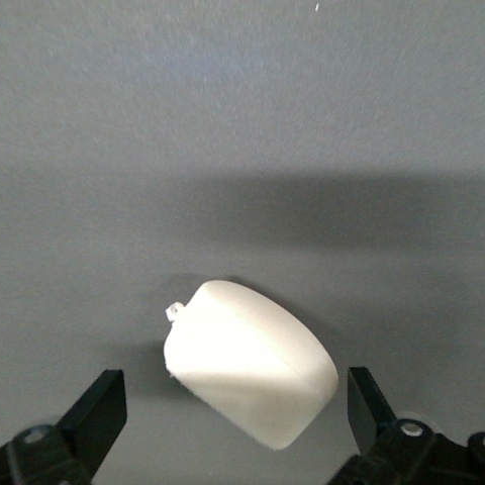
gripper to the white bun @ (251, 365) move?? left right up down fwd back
The white bun @ (251, 365) is 0.2 in right, 0.9 in up and 1.0 in back.

